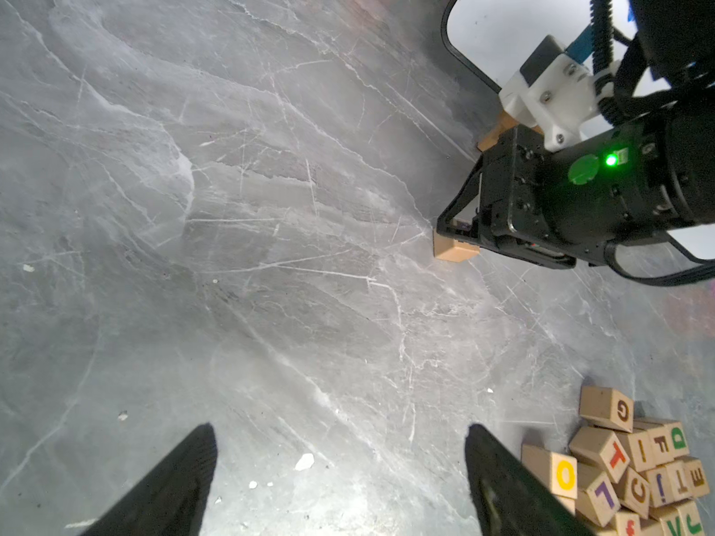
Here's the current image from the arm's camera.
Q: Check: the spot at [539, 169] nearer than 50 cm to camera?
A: Yes.
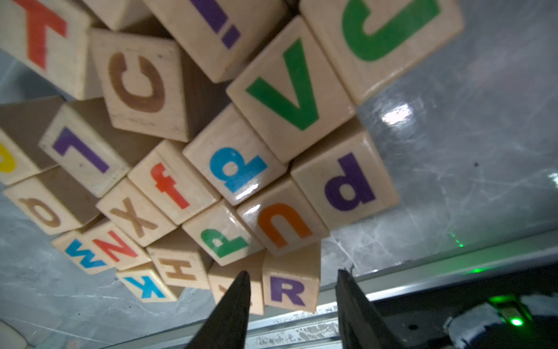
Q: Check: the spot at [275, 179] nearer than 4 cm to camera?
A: No.
